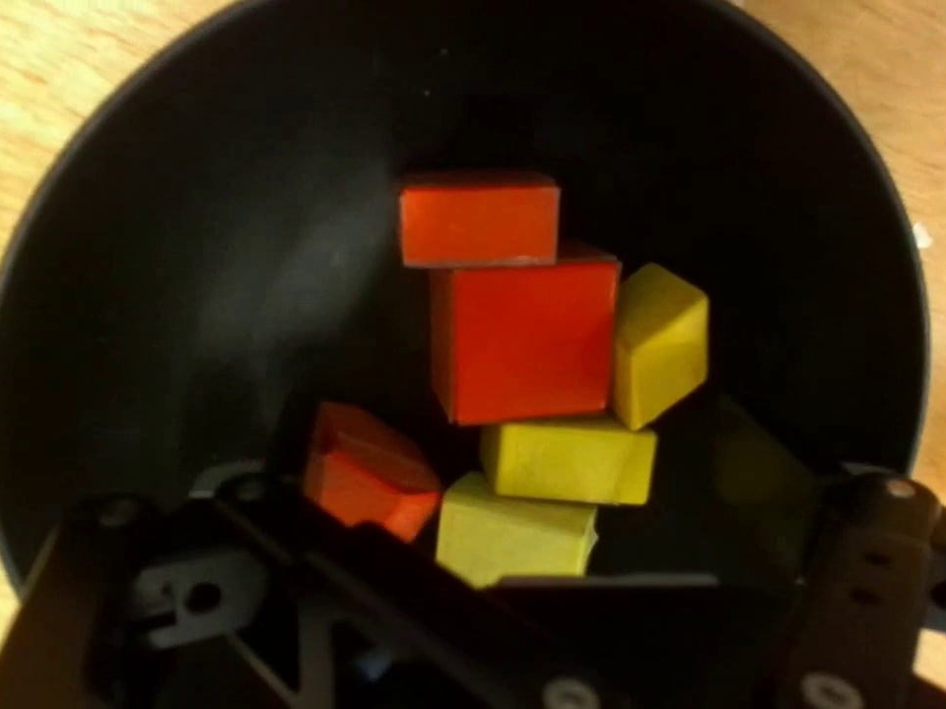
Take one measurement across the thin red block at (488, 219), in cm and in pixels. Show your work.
True size ≈ 3.2 cm
Edge pixels: (398, 222), (557, 218)
Apparent size = sqrt((557 - 398)^2 + (222 - 218)^2) = 159 px
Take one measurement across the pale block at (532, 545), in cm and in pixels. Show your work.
True size ≈ 3.4 cm
Edge pixels: (439, 518), (586, 562)
Apparent size = sqrt((586 - 439)^2 + (562 - 518)^2) = 153 px
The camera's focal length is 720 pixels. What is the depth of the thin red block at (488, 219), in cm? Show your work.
Distance from the camera = focal length * true size / apparent size = 720 * 3.2 / 159 = 14.5 cm
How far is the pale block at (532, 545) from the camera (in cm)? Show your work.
Distance from the camera = focal length * true size / apparent size = 720 * 3.4 / 153 = 16.0 cm
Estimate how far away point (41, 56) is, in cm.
16.1
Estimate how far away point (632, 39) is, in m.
0.126
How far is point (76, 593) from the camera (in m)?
0.090
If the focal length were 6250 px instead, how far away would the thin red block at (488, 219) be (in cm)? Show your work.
Distance from the camera = focal length * true size / apparent size = 6250 * 3.2 / 159 = 125.8 cm
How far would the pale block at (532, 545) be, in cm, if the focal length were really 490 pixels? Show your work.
Distance from the camera = focal length * true size / apparent size = 490 * 3.4 / 153 = 10.9 cm
